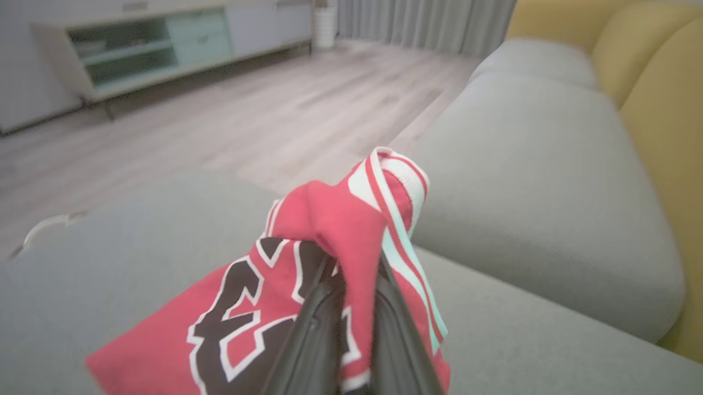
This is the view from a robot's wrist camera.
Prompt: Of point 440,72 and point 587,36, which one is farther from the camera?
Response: Point 440,72

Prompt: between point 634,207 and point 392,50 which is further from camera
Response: Point 392,50

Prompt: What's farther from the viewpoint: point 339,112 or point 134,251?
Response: Point 339,112

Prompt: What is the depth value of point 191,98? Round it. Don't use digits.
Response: One hundred eighty-four centimetres

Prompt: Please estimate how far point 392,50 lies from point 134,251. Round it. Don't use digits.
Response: Three hundred fifty-one centimetres

